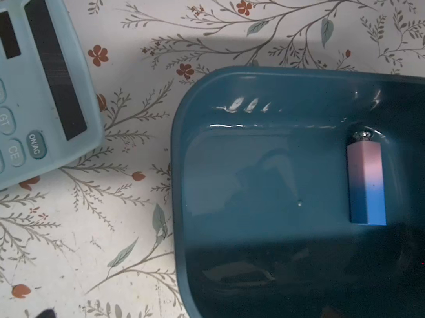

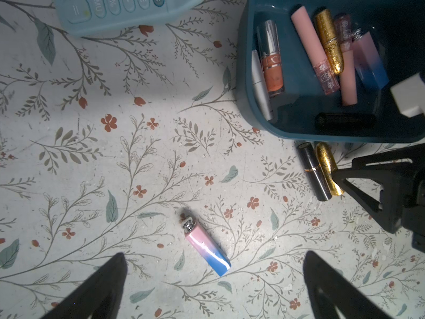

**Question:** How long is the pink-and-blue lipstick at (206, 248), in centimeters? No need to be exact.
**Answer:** 8 cm.

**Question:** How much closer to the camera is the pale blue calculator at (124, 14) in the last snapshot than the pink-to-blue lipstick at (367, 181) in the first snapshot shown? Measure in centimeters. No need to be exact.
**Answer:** 5 cm.

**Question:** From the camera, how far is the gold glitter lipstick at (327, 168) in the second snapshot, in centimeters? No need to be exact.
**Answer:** 23 cm.

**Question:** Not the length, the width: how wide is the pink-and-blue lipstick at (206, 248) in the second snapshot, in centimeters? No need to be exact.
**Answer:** 2 cm.

